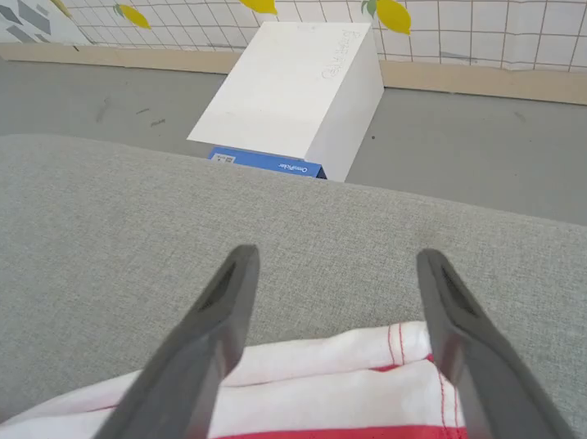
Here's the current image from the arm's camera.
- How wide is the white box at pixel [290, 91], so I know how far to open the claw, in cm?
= 26.6
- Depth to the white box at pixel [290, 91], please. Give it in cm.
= 63.7
